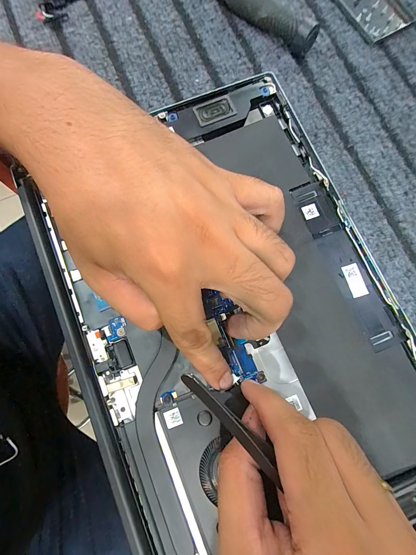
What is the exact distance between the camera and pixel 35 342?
0.406m

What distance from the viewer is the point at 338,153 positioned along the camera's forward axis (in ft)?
0.733

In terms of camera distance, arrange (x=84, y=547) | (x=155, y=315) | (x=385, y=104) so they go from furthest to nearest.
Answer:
(x=84, y=547) > (x=385, y=104) > (x=155, y=315)

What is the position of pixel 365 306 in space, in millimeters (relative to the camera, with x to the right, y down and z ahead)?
(104, 20, 186)

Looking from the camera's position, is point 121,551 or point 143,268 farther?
point 121,551

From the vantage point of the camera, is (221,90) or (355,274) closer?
(355,274)

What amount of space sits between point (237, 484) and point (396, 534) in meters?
0.059

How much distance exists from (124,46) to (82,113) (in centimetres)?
18.5

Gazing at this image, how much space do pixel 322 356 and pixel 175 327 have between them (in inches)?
4.17

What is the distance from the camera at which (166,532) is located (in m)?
0.151

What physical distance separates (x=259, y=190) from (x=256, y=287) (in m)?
0.055

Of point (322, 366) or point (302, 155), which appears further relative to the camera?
point (302, 155)

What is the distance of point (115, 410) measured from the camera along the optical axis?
168mm

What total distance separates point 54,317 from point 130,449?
0.330 meters

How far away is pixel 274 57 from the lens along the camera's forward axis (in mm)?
242

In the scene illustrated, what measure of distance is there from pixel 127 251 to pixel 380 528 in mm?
135

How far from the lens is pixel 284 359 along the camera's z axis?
0.178 m

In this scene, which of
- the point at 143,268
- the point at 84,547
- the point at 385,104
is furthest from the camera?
the point at 84,547

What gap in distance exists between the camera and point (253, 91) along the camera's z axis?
219 millimetres

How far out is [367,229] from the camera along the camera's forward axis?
0.210 meters

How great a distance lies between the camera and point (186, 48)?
0.796ft

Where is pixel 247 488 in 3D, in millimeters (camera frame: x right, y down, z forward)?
(17, 96, 120)

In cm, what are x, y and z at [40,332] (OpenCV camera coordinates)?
(-26.5, 8.9, 41.2)
